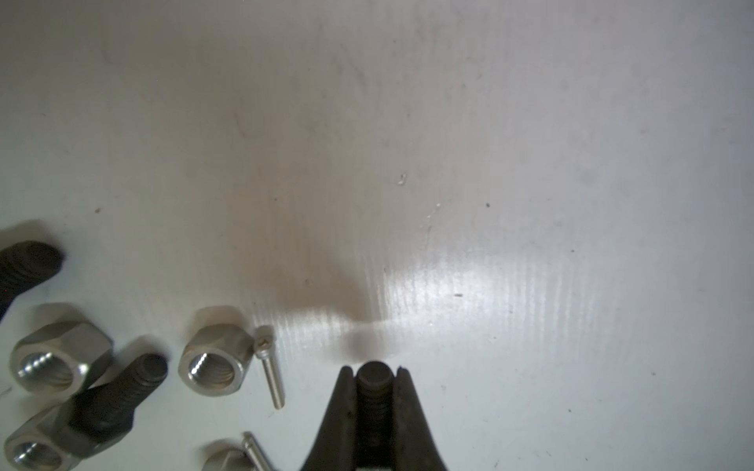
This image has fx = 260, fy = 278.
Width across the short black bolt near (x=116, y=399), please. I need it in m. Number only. 0.013
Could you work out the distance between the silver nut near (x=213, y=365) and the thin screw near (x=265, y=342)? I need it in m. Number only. 0.021
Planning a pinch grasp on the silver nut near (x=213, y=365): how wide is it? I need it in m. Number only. 0.024
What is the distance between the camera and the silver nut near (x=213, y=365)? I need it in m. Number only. 0.107
